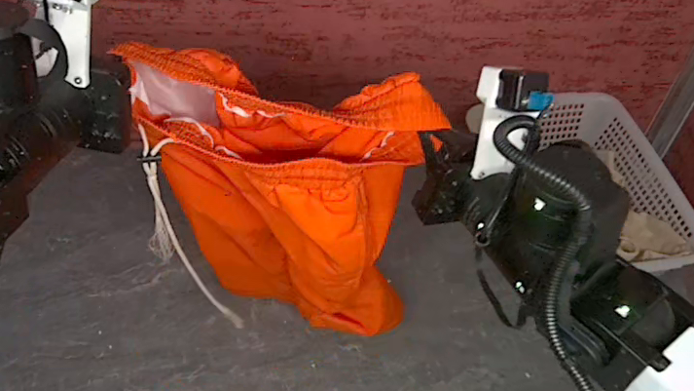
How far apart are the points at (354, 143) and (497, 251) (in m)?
0.22
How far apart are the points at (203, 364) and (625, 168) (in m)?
0.74
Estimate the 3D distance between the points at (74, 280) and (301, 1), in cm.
53.6
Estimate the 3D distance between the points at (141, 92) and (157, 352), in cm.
43.3
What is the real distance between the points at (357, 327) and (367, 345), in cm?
7.9
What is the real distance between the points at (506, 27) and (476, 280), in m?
0.59
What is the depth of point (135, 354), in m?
0.99
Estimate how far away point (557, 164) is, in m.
0.50
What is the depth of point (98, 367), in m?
0.98
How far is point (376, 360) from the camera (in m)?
0.98
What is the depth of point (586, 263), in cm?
50.1
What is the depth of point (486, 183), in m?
0.58
